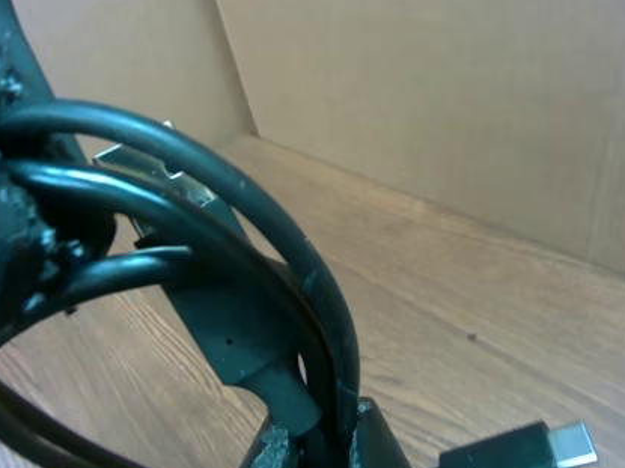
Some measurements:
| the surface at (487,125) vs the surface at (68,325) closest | The surface at (487,125). |
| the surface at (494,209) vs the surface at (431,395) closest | The surface at (431,395). |
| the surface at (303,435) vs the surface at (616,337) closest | The surface at (303,435). |
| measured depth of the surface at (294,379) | 9 cm. |
